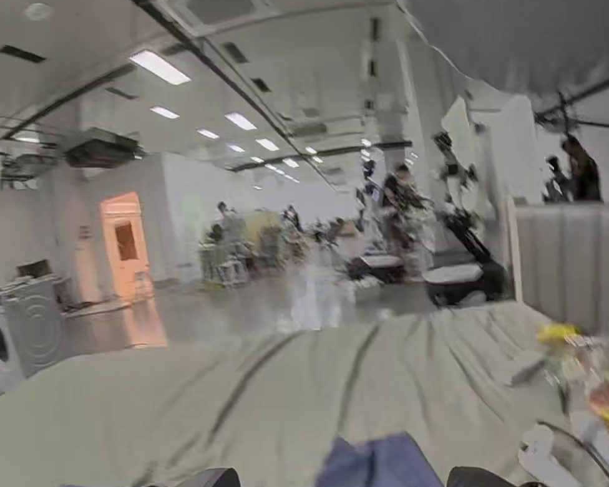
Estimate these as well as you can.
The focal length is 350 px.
Along the optical axis, pixel (143, 315) lies beyond pixel (424, 431) by 449cm.
From the viewpoint of this photo, pixel (164, 449) is 56cm away.
The estimated distance from pixel (90, 364) to pixel (431, 113) is 603cm.
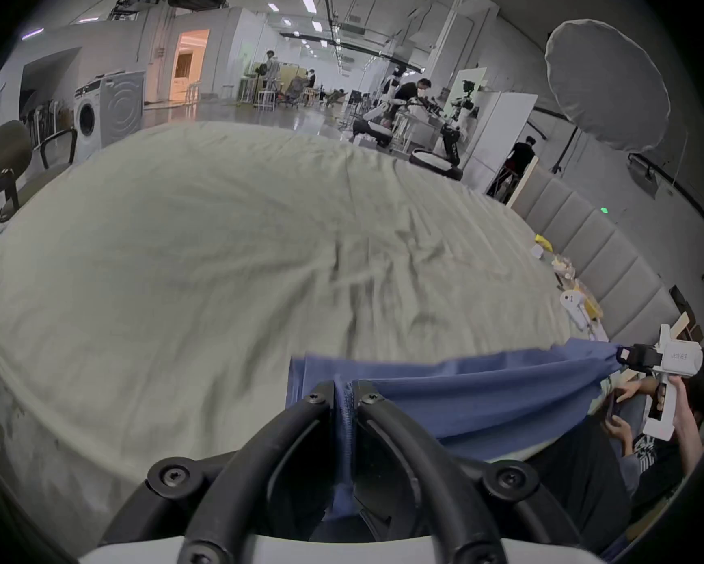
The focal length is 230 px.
From the viewpoint of this photo, pixel (449, 196) is 76cm away.
The estimated distance from pixel (282, 152) to pixel (438, 328) is 60cm.
